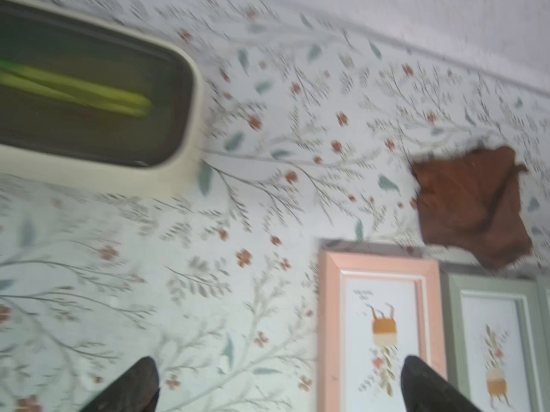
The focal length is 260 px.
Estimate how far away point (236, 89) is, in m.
0.301
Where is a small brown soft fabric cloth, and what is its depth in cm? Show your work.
Position in the image: (469, 206)
Edges: (467, 153), (483, 265)
Span in the image = sqrt((483 - 467)^2 + (265 - 153)^2) = 113 px
Actual span ≈ 14.6 cm
Distance = focal length * actual span / span in the image = 260 * 14.6 / 113 = 33.6 cm
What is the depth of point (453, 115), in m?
0.369
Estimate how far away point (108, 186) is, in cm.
21.1
